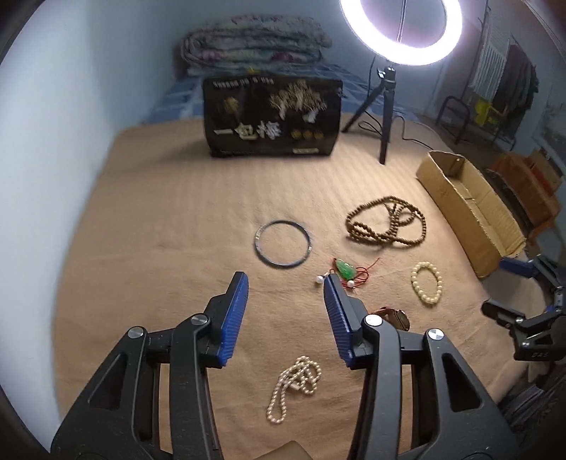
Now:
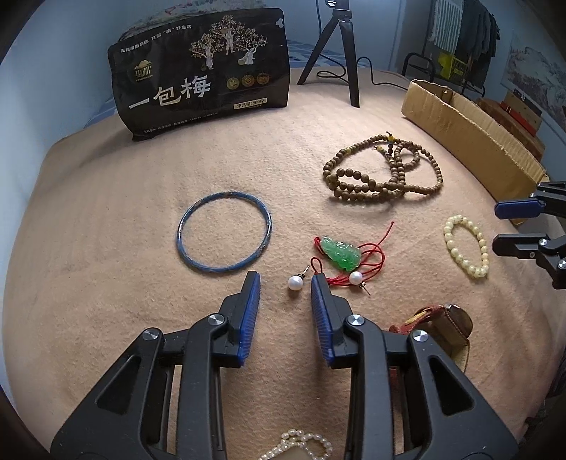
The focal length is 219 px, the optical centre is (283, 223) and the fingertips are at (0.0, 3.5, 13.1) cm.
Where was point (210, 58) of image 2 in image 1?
[283, 111]
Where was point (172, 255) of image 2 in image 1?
[251, 252]
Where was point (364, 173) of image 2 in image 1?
[370, 225]
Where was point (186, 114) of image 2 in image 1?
[258, 148]
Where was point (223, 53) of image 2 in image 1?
[293, 109]
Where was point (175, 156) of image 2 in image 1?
[251, 184]
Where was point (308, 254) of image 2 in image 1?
[328, 266]
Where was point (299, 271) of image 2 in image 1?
[322, 273]
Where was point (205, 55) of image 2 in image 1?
[280, 107]
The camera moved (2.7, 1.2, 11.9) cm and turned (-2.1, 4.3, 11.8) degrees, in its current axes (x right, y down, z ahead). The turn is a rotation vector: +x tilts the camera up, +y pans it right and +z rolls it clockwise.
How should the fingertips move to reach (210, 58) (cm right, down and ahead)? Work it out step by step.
Match in image 1: (283, 111)
Lens distortion: too large to triangulate
Estimated depth ≈ 20.2 cm
Right of the camera ≈ -9.1 cm
Down from the camera ≈ -20.4 cm
Offset = (right, down, depth) − fingertips = (-9.1, -20.4, 20.2) − (0.0, 3.5, 13.1) = (-9.1, -23.9, 7.1) cm
Between the fingers? no
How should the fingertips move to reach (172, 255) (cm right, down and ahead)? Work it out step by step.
Match in image 1: (251, 252)
Lens distortion: too large to triangulate
Estimated depth ≈ 13.6 cm
Right of the camera ≈ -7.7 cm
Down from the camera ≈ 2.2 cm
Offset = (right, down, depth) − fingertips = (-7.7, 2.2, 13.6) − (0.0, 3.5, 13.1) = (-7.7, -1.3, 0.5) cm
Between the fingers? no
